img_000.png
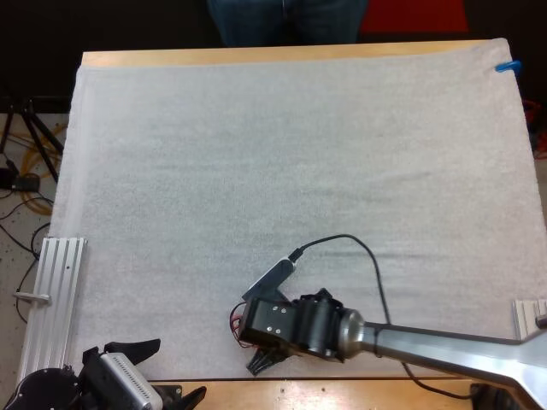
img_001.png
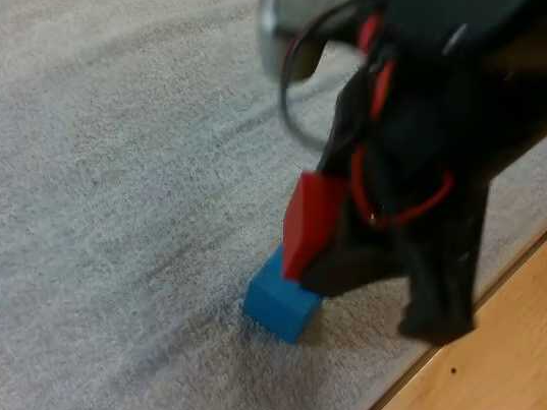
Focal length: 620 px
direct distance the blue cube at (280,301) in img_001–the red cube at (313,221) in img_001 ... 4 inches
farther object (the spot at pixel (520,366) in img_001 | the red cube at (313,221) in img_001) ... the spot at pixel (520,366) in img_001
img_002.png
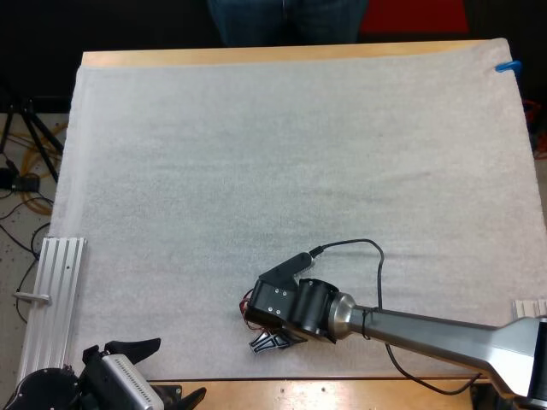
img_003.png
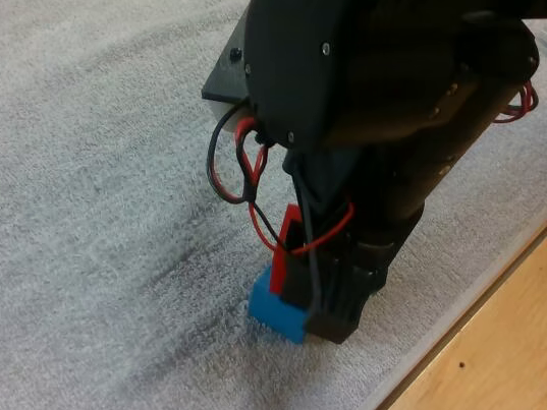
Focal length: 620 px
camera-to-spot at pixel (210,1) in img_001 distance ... 23 inches
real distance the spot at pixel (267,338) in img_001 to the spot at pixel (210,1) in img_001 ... 13 inches
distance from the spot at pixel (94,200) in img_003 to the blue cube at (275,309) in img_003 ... 6 inches
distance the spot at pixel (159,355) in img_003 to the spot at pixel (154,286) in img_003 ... 2 inches
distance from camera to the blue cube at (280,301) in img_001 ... 14 inches
